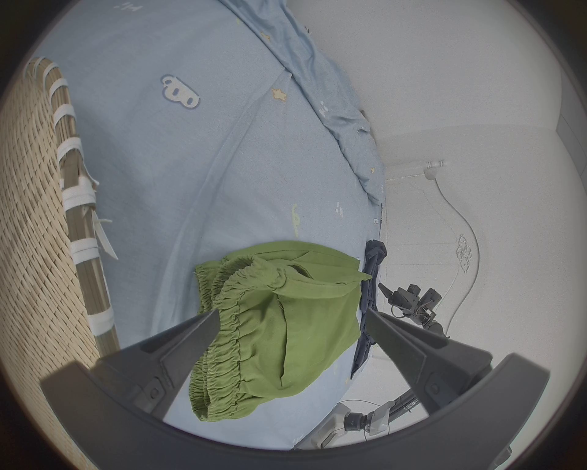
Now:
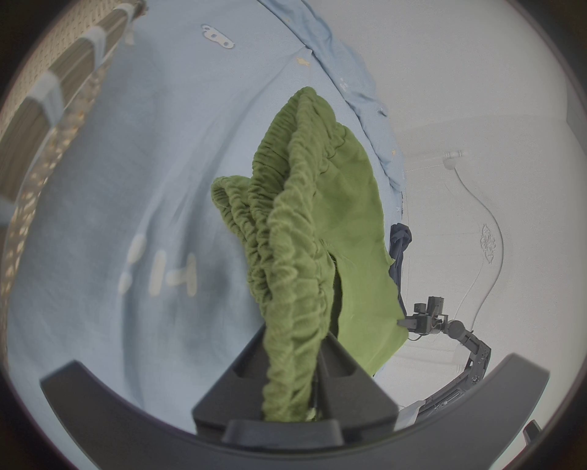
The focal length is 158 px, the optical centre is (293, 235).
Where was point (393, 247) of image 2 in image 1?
[367, 262]
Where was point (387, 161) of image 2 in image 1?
[366, 179]
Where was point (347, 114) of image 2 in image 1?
[325, 143]
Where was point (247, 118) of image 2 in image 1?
[216, 202]
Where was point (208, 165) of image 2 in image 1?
[187, 266]
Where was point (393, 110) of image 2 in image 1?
[377, 118]
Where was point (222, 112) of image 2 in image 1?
[191, 207]
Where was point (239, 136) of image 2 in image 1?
[210, 225]
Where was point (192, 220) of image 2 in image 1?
[184, 311]
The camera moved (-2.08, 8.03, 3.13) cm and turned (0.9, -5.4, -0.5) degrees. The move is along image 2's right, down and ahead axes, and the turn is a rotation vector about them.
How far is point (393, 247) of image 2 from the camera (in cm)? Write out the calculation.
Same point in image 1: (367, 262)
Lens distortion: too large to triangulate
Depth by eye ≈ 55.9 cm
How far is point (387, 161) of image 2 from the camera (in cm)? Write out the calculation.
Same point in image 1: (366, 179)
Lens distortion: too large to triangulate
Depth by eye ≈ 56.0 cm
